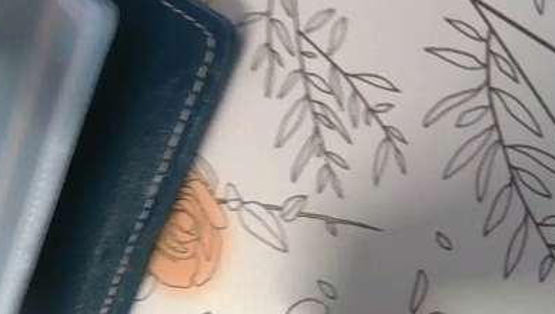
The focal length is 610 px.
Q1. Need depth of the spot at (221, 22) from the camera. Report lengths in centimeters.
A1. 10.8 centimeters, roughly.

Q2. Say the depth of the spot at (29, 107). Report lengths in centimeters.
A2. The camera is 11.8 centimeters from the spot at (29, 107).

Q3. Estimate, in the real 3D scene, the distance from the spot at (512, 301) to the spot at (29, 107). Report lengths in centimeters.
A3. Best guess: 9.2 centimeters.

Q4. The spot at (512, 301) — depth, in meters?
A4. About 0.088 meters from the camera.

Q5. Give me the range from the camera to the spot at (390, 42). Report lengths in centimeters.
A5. Roughly 9.4 centimeters.

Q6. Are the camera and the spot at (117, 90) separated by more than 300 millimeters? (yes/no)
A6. no

